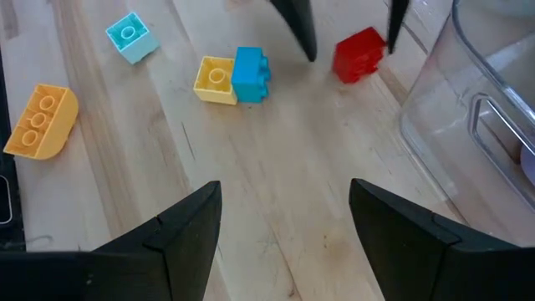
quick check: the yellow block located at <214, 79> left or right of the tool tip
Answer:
Going by the photo, left.
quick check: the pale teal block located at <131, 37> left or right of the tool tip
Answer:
Going by the photo, left.
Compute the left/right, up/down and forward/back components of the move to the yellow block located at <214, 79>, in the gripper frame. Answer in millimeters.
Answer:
Go 52 mm left, 31 mm up and 129 mm forward.
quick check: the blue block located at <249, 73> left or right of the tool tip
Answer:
Going by the photo, left.
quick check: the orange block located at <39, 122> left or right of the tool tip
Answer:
Going by the photo, left.
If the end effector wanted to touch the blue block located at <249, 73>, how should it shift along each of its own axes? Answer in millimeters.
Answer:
Measured from the fingertips in the gripper's frame, the blue block located at <249, 73> lies 23 mm left, 37 mm up and 115 mm forward.
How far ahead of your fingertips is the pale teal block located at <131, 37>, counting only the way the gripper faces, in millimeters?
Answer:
Around 165 mm to go.
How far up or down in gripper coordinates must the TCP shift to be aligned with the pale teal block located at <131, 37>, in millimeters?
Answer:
Go 65 mm up.
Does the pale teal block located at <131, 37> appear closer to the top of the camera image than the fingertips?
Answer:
Yes.
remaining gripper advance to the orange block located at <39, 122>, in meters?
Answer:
0.126 m ahead.
